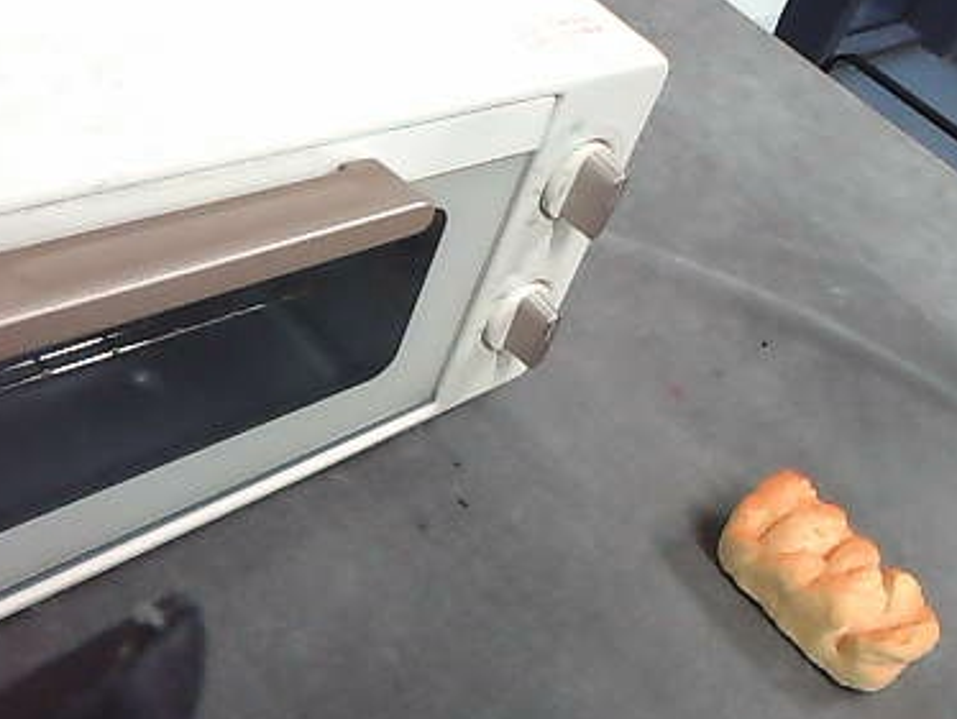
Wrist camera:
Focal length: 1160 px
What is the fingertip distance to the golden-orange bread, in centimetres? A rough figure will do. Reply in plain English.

Straight-line range from the fingertips to the golden-orange bread: 41 cm.

